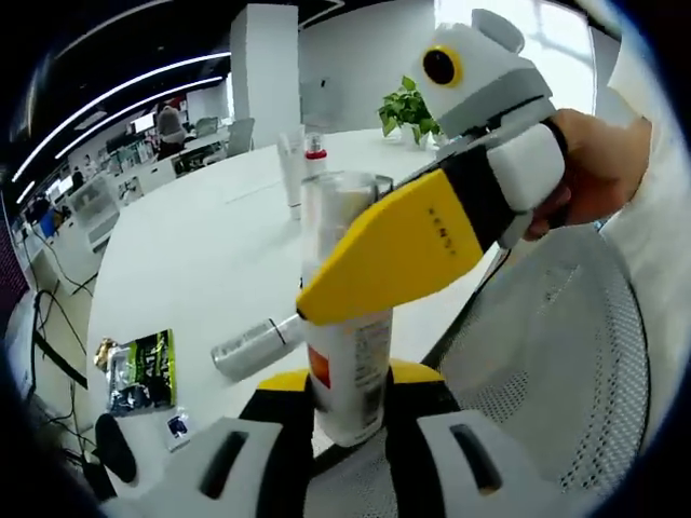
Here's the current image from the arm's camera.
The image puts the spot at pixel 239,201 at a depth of 53.2 centimeters.
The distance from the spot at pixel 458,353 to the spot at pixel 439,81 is 26.1 centimeters.
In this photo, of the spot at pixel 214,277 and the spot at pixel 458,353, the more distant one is the spot at pixel 214,277.
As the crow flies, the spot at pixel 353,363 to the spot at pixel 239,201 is 57.5 centimeters.
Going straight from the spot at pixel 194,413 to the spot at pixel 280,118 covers 315.3 centimeters.
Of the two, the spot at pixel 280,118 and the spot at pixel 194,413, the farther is the spot at pixel 280,118.
